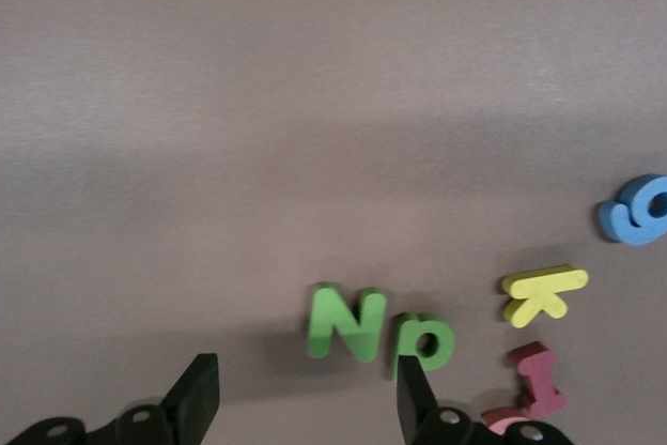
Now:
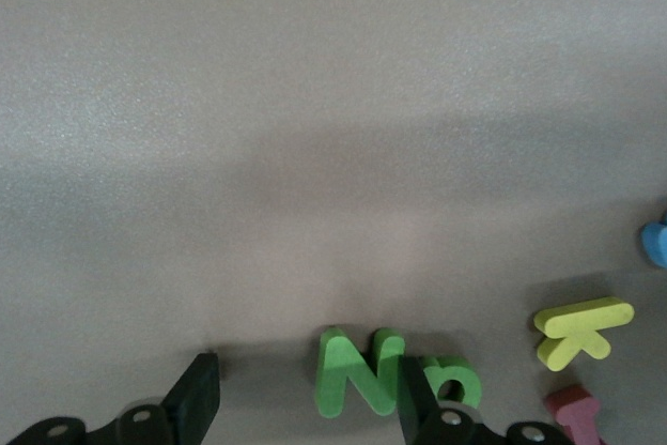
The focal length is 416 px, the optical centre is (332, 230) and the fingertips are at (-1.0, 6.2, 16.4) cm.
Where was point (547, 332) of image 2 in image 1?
[513, 293]
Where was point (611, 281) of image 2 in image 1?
[570, 251]
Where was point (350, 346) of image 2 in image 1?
[337, 297]
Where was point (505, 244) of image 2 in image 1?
[481, 219]
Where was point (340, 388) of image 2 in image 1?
[327, 333]
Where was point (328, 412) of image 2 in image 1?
[316, 352]
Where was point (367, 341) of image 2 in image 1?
[354, 297]
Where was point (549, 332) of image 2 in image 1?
[515, 293]
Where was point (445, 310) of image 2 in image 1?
[425, 273]
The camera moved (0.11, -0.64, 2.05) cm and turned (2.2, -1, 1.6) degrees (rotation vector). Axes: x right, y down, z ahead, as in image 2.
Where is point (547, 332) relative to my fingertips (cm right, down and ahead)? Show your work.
In image 1: (513, 293)
Lens distortion: small
Without the rotation = (513, 293) rotated by (-2.2, 1, -1.6) degrees = (525, 305)
Shift in y = 305 - 332 = -27 px
Pixels from centre = 305 - 230 = 75 px
Depth = (focal length · move down - pixels from centre · move ahead) / shift = (416 · (-0.64) - 75 · 2.05) / (-27) = (-266.24 - 153.75) / (-27) = -419.99 / (-27) = 15.6 cm
Right of the camera ≈ 8.2 cm
Down from the camera ≈ 3.9 cm
From the fingertips = (right, down, depth) - fingertips = (8.2, 3.9, 15.6) - (-1.0, 6.2, 16.4) = (9.2, -2.3, -0.8) cm
Between the fingers? no
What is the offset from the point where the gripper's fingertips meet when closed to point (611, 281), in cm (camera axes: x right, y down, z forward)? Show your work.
In image 1: (570, 251)
Lens distortion: small
Without the rotation = (570, 251) rotated by (-2.2, 1, -1.6) degrees = (581, 260)
Shift in x = 581 - 611 = -30 px
Pixels from centre = 581 - 332 = 249 px
Depth = (focal length · move right - pixels from centre · move ahead) / shift = (416 · 0.11 - 249 · 2.05) / (-30) = (45.76 - 510.45) / (-30) = -464.69 / (-30) = 15.5 cm
Right of the camera = (x - centre x) · depth / focal length = (611 - 332) · 15.5 / 416 = 10.4 cm
Down from the camera = (y - centre y) · depth / focal length = (281 - 230) · 15.5 / 416 = 1.9 cm
From the fingertips = (right, down, depth) - fingertips = (10.4, 1.9, 15.5) - (-1.0, 6.2, 16.4) = (11.4, -4.3, -0.9) cm
Between the fingers? no
